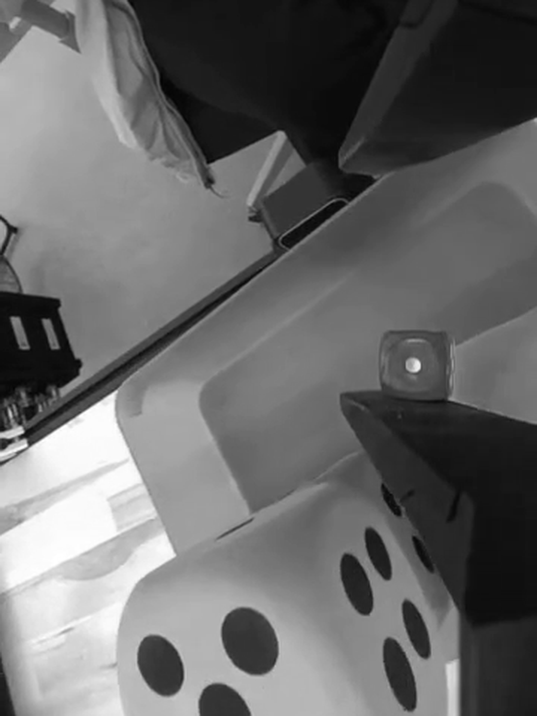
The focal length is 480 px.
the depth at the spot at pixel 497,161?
0.229 m

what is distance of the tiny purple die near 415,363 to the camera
0.090 m

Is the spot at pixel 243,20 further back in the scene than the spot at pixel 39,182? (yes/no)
no

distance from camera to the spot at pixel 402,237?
0.262 m

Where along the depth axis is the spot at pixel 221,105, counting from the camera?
0.530 m

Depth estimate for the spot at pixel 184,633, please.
0.140 m

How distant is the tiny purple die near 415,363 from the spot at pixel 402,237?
0.191 m

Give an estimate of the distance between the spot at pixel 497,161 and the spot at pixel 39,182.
1.688 m

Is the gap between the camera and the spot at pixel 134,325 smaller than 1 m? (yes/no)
no

